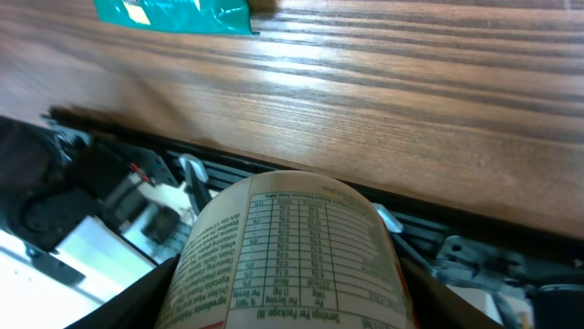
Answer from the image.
the surface at (x=515, y=83) observed depth (centimeters): 15.6
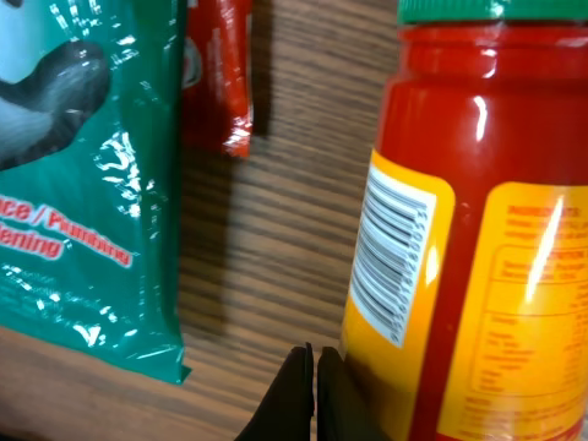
the surface at (x=6, y=167) observed depth (centimeters): 11.2
